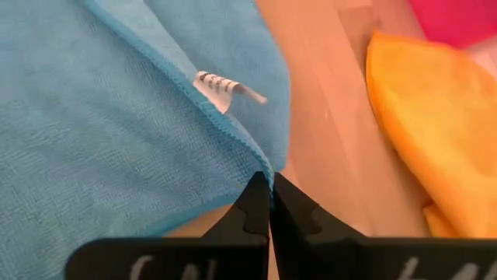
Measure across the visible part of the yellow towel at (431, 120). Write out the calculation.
Physical span ~ 16.7 cm
Edges: (431, 43), (431, 232)
Span in the image = 232 - 43 = 189 px
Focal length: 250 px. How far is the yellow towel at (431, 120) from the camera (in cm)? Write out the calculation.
Depth = focal length * physical span / span in the image = 250 * 16.7 / 189 = 22.1 cm
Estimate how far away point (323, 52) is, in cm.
20.6
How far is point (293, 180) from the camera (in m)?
0.174
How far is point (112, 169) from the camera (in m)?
0.135
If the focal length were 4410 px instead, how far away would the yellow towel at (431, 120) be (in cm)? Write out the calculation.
Depth = focal length * physical span / span in the image = 4410 * 16.7 / 189 = 389.7 cm
